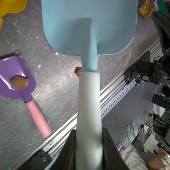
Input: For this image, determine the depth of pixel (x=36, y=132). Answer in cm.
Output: 28.8cm
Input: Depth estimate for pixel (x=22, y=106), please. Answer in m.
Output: 0.247m
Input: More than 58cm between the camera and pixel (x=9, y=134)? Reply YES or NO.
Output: NO
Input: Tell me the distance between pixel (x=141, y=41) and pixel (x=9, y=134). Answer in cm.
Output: 56.1cm
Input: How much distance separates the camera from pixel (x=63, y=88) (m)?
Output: 0.288m
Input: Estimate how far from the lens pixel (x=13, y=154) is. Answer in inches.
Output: 10.8in
